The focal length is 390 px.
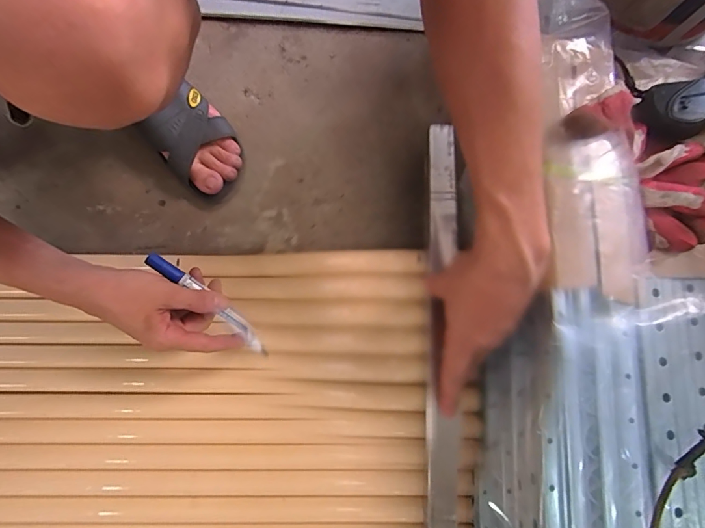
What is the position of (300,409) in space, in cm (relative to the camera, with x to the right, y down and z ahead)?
(-6.2, 17.3, 46.9)

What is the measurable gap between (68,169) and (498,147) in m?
0.56

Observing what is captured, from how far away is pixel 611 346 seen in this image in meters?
0.34

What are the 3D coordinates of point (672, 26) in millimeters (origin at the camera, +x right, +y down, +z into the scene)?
(422, -314, 520)

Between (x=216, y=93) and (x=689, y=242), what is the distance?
59.9cm

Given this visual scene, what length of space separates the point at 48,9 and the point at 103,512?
0.50 meters

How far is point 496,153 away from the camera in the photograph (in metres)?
0.33

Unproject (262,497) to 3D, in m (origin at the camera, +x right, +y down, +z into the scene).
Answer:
(-0.101, 0.262, 0.442)

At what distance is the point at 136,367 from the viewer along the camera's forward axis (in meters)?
0.47

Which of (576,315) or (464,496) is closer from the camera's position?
(576,315)

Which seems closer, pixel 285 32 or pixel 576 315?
pixel 576 315

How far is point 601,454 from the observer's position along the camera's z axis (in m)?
0.33

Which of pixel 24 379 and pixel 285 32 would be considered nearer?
pixel 24 379

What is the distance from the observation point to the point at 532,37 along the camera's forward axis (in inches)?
10.37

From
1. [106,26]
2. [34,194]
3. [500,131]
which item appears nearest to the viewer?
[106,26]

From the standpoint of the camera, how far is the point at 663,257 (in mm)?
425

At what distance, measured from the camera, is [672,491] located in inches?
15.24

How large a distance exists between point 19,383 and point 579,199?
0.67 meters

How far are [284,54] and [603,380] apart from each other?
0.56 meters

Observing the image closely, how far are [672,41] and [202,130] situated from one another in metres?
0.64

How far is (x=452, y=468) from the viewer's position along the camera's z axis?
446 millimetres

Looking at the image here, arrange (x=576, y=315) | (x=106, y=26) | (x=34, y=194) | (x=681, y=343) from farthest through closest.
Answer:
(x=34, y=194) > (x=681, y=343) > (x=576, y=315) > (x=106, y=26)

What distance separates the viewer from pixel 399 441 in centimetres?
45.6
